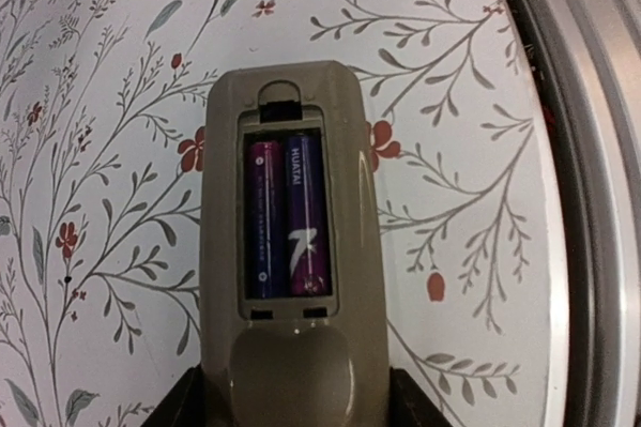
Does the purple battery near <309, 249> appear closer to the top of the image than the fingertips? yes
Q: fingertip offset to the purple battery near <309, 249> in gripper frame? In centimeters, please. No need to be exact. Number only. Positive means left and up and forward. (+0, +4, +1)
